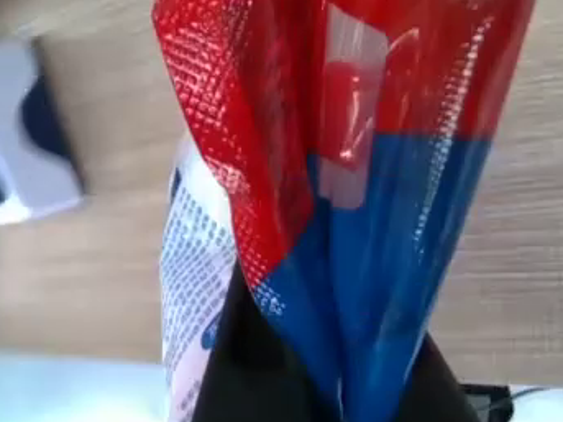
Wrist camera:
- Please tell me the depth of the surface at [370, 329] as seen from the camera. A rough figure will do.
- Around 3 in.
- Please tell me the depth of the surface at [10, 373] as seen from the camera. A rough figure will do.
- Around 69 in.
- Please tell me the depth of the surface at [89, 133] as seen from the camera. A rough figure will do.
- Around 13 in.
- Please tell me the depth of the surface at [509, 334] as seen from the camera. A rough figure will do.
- Around 11 in.
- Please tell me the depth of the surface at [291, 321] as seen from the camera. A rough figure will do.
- Around 3 in.
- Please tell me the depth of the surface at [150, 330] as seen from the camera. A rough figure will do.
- Around 15 in.
